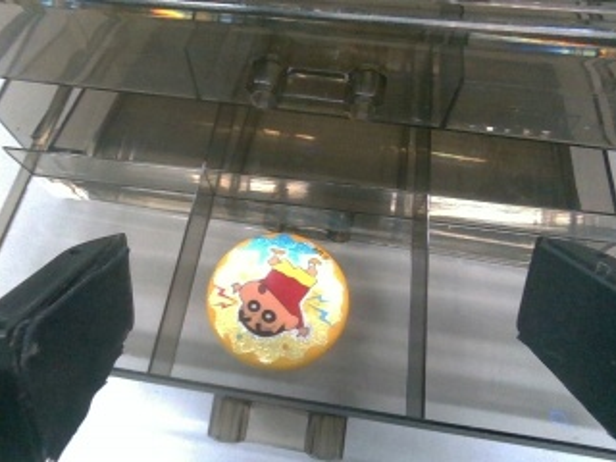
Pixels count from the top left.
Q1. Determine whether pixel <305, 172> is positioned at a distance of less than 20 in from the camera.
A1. yes

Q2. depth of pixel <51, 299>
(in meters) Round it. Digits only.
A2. 0.06

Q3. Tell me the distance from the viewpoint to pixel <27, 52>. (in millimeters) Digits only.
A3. 118

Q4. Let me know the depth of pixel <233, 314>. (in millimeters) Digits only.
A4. 125

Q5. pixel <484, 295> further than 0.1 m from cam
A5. yes

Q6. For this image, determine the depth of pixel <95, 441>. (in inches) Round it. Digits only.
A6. 6

